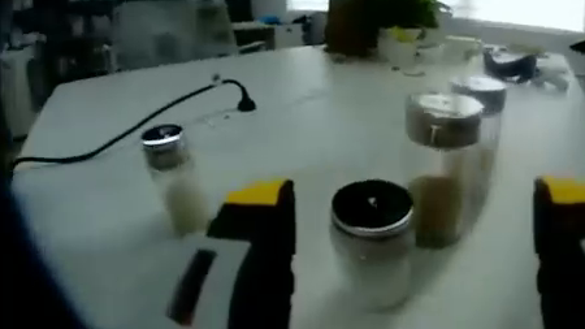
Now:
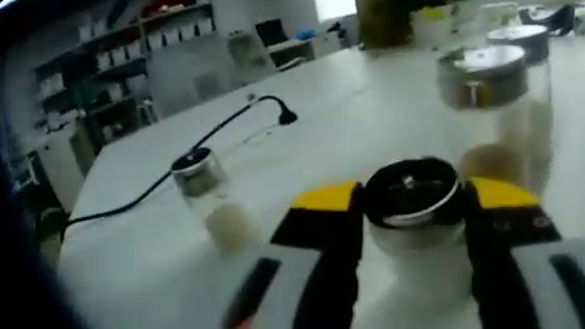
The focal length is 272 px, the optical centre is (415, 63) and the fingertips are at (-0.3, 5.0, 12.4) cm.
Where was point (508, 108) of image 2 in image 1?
[460, 151]
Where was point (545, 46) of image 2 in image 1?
[502, 100]
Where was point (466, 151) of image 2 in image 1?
[414, 178]
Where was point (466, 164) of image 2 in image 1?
[413, 189]
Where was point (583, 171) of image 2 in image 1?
[514, 213]
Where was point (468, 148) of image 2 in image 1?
[417, 176]
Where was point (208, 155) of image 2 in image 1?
[179, 133]
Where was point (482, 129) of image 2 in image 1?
[433, 163]
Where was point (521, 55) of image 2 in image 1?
[480, 109]
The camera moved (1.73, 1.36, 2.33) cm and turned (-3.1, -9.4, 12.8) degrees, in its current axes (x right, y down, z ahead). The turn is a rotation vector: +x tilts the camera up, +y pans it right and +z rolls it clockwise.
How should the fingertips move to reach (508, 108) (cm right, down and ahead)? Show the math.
Match in image 1: (460, 151)
Lens distortion: small
Without the rotation = (460, 151) rotated by (3.1, 9.4, -12.8) degrees = (524, 121)
Disparity in x = 524 - 508 = 16 px
Pixels from centre = 524 - 415 = 109 px
Depth = (focal length × move right - pixels from centre × move ahead) / disparity = (272 × 1.73 - 109 × 2.33) / 16 = (470.56 - 253.97) / 16 = 216.59 / 16 = 13.5 cm
Right of the camera ≈ 4.9 cm
Down from the camera ≈ 2.4 cm
From the fingertips = (right, down, depth) - fingertips = (4.9, 2.4, 13.5) - (-0.3, 5.0, 12.4) = (5.2, -2.6, 1.1) cm
If I closed now, would that point be between the fingertips? no
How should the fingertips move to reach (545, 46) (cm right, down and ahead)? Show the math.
Match in image 1: (502, 100)
Lens distortion: too large to triangulate
Depth by eye ≈ 20.3 cm
Right of the camera ≈ 10.5 cm
Down from the camera ≈ -1.4 cm
From the fingertips = (right, down, depth) - fingertips = (10.5, -1.4, 20.3) - (-0.3, 5.0, 12.4) = (10.8, -6.4, 7.9) cm
If I closed now, would that point be between the fingertips? no
